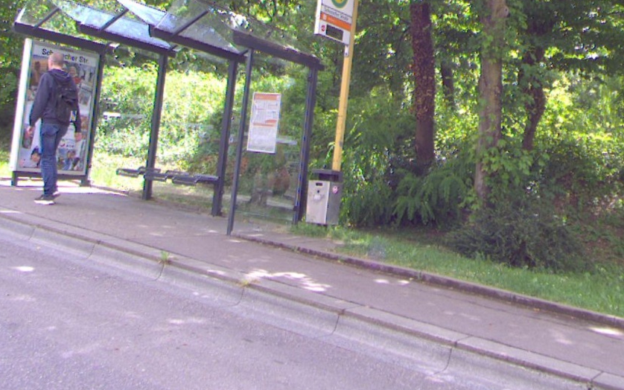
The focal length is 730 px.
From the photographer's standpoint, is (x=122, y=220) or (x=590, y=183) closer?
(x=122, y=220)

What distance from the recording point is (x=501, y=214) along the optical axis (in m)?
9.66

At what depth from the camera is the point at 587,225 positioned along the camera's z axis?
11724mm

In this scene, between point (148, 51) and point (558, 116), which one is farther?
point (558, 116)

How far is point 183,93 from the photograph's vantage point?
67.8 ft

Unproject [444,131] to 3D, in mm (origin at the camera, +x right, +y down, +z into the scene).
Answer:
(2956, -1369, 16067)

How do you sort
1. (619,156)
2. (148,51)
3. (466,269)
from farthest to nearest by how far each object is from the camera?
(619,156)
(148,51)
(466,269)

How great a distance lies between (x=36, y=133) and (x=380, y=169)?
5.95 m

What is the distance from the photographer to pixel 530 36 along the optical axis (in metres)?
10.4

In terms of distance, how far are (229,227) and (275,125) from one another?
5.13 feet

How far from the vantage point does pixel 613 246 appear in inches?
432

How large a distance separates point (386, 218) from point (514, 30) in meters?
4.10

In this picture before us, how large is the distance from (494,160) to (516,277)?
2.07 meters

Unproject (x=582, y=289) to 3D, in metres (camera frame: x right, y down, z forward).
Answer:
(2.89, 0.98, 7.66)

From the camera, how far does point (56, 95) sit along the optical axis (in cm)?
985

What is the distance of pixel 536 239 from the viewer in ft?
30.5

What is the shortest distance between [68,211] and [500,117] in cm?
569

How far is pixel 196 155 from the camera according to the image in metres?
17.2

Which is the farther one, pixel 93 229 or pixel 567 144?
pixel 567 144

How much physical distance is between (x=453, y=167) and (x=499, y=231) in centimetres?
348

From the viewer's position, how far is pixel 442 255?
29.4 feet

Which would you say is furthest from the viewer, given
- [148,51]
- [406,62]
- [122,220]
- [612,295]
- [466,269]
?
[406,62]

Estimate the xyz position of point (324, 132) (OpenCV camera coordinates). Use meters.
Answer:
(0.28, -1.25, 15.21)
